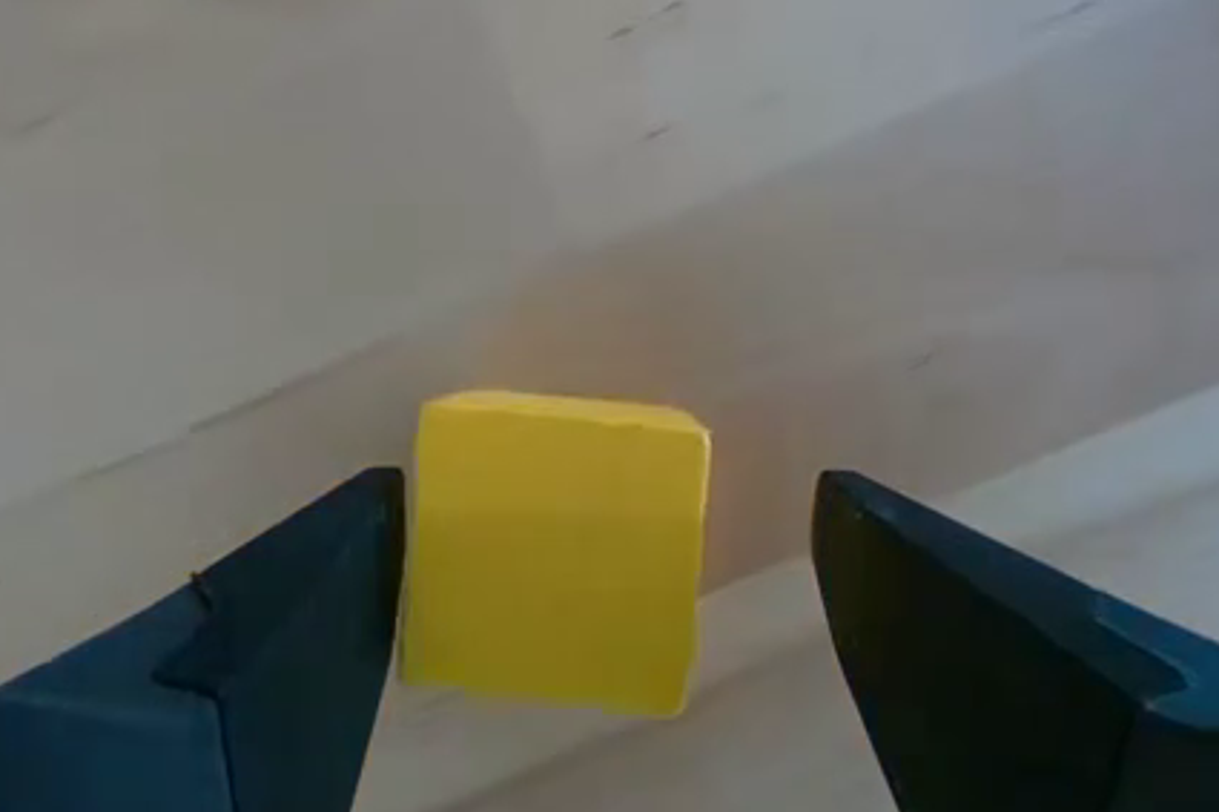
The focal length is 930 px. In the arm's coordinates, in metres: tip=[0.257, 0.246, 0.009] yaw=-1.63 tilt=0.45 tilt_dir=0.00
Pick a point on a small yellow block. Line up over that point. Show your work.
Small yellow block: pixel (555, 546)
Where the gripper would land: (604, 523)
Error right in the image ≈ -0.006 m
Error up in the image ≈ -0.002 m
Image right, in the arm's axes = (cos(yaw), sin(yaw)) = (cos(-1.63), sin(-1.63)) = (-0.059, -0.998)
Image up, in the arm's axes = (-sin(yaw), cos(yaw)) = (0.998, -0.059)
Move = error right × image right + error up × image up = -0.006 × (-0.059, -0.998) + (-0.002) × (0.998, -0.059) = (-0.002, 0.006) m
Goal = tip + move = (0.257, 0.246) + (-0.002, 0.006) = (0.255, 0.252) m
Length of the move = √((-0.002)² + 0.006²) = 0.006 m
Already lined up (within 0.02 m)? 0.006 < 0.02, so yes
